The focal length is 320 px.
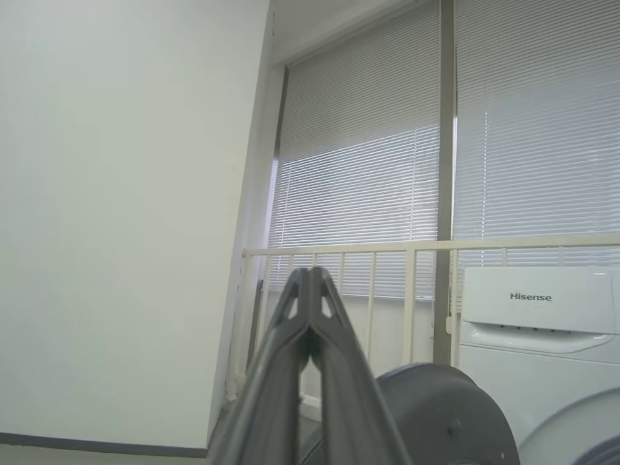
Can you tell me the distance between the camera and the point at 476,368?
48.3 cm

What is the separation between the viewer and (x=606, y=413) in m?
0.380

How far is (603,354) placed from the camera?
1.295 feet

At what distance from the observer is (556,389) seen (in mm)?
416

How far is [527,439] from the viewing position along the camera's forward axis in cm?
42.1

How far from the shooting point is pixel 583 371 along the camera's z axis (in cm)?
40.3

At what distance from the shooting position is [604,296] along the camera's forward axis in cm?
41.0

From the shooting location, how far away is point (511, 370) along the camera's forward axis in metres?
0.451
